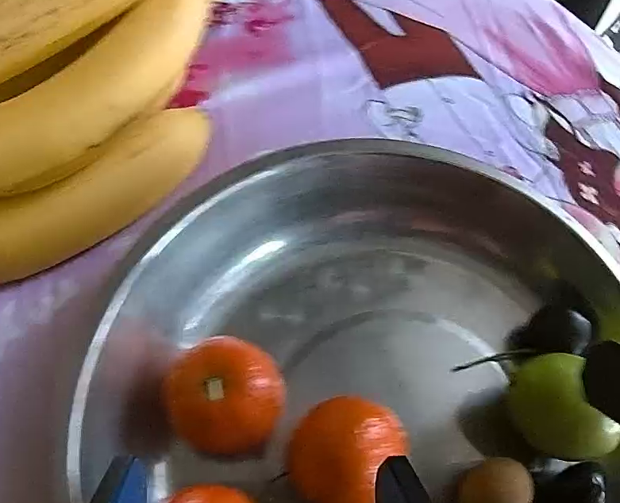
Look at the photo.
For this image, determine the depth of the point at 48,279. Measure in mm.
That's 179 mm.
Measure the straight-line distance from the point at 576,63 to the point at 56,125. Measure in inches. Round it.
It's about 14 in.
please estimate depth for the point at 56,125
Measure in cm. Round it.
About 15 cm from the camera.
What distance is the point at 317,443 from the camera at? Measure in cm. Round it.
I'd estimate 13 cm.
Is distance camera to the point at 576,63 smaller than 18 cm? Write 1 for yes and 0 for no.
0
